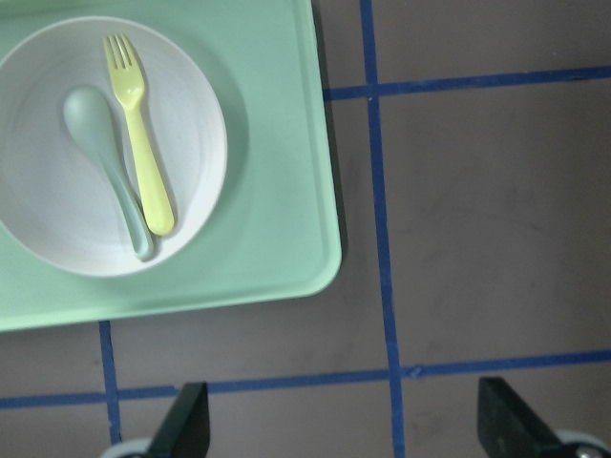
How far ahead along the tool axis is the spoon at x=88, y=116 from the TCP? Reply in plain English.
The approach depth from the fingertips to the spoon at x=88, y=116 is about 201 millimetres.

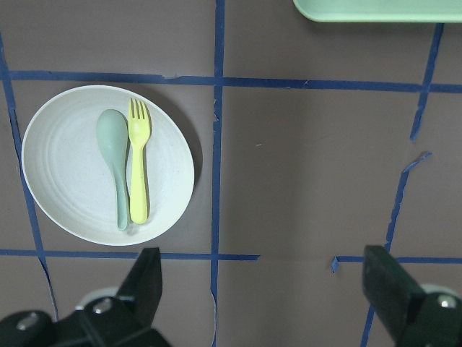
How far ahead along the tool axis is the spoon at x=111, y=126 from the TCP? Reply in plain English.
The approach depth from the fingertips to the spoon at x=111, y=126 is about 241 millimetres.

